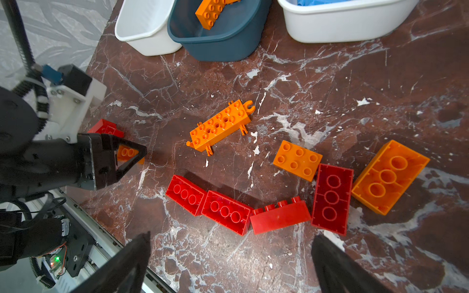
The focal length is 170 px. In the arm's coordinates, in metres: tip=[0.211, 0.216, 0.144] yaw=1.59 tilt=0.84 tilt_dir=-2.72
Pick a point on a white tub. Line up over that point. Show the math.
White tub: pixel (355, 19)
Going straight down, the gripper lands at: (263, 221)
Gap right in the image ~ 0.122 m
Gap up in the image ~ 0.205 m
Image right, in the arm's axes = (cos(yaw), sin(yaw)) = (cos(1.59), sin(1.59)) = (-0.019, 1.000)
Image up, in the arm's axes = (-sin(yaw), cos(yaw)) = (-1.000, -0.019)
Move = gap right * image right + gap up * image up = 0.122 * (-0.019, 1.000) + 0.205 * (-1.000, -0.019) = (-0.207, 0.118) m
Goal = tip + move = (0.211, 0.216) + (-0.207, 0.118) = (0.004, 0.334) m
Distance to move = sqrt((-0.207)**2 + 0.118**2) = 0.238 m
Lined up before the move (within 0.02 m)? 0.238 >= 0.02, so no
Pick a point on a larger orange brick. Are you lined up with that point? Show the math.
Larger orange brick: pixel (398, 164)
Going straight down, the gripper lands at: (263, 221)
Gap right in the image ~ 0.135 m
Gap up in the image ~ 0.053 m
Image right, in the arm's axes = (cos(yaw), sin(yaw)) = (cos(1.59), sin(1.59)) = (-0.019, 1.000)
Image up, in the arm's axes = (-sin(yaw), cos(yaw)) = (-1.000, -0.019)
Move = gap right * image right + gap up * image up = 0.135 * (-0.019, 1.000) + 0.053 * (-1.000, -0.019) = (-0.056, 0.134) m
Goal = tip + move = (0.211, 0.216) + (-0.056, 0.134) = (0.155, 0.350) m
Distance to move = sqrt((-0.056)**2 + 0.134**2) = 0.145 m
Lined up (within 0.02 m)? 0.145 >= 0.02, so no
